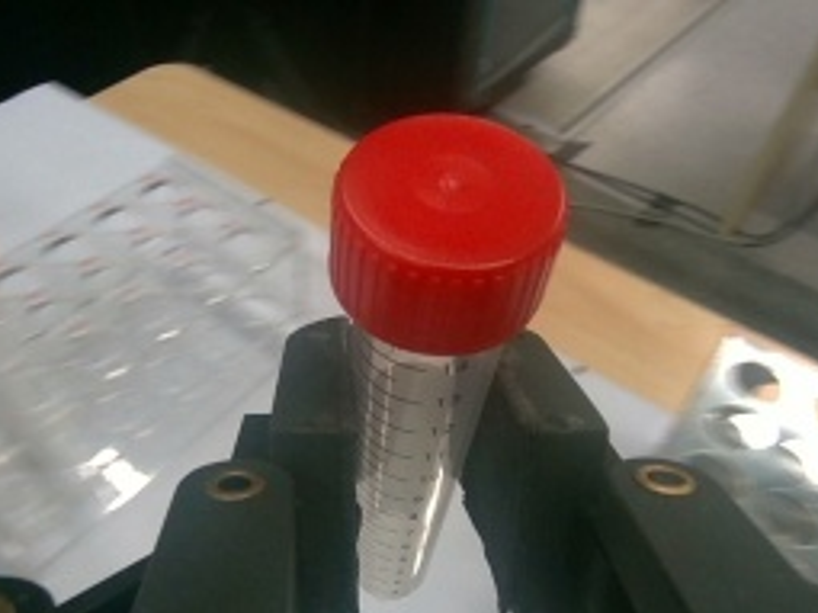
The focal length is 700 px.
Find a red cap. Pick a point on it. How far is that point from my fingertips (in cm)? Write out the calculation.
Where the fingertips would meet: at (413, 425), depth ≈ 11.2 cm
Red cap: at (447, 200), depth ≈ 5.7 cm
Ahead = object depth - fingertip depth = 5.7 - 11.2 = -5.5 cm
Right of the fingertips ≈ -0.2 cm
Down from the fingertips ≈ -2.2 cm
Straight-line distance = sqrt(ahead^2 + right^2 + down^2) = sqrt((-5.5)^2 + (-0.2)^2 + (-2.2)^2) = 5.9 cm
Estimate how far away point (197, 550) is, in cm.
6.3
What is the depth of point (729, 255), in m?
1.449
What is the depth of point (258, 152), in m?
0.466
